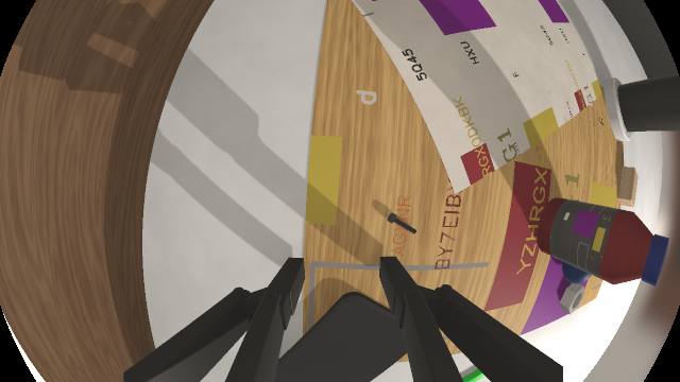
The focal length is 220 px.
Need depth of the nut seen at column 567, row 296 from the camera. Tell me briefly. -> Around 13.4cm.
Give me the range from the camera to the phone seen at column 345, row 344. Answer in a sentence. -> Its depth is about 13.0cm.
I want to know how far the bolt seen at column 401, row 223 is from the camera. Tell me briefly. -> 12.5cm or so.
